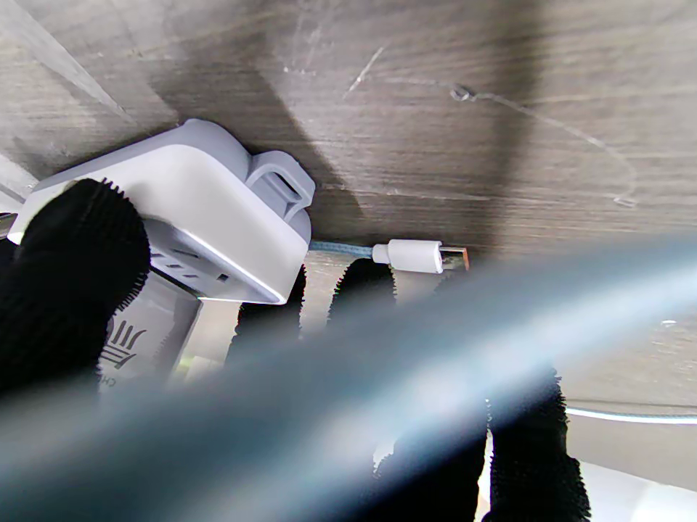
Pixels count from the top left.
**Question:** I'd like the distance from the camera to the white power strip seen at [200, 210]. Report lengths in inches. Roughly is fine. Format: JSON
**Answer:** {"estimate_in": 4}

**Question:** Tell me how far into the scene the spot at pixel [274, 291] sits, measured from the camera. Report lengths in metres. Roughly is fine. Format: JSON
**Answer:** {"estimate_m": 0.11}

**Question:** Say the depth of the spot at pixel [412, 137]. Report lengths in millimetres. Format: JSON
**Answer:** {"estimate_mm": 83}

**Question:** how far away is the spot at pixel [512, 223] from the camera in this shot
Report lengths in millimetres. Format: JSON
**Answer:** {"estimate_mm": 100}

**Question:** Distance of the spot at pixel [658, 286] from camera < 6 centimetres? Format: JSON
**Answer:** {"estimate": false}

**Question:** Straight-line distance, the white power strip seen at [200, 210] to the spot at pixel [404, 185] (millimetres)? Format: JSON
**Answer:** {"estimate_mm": 49}

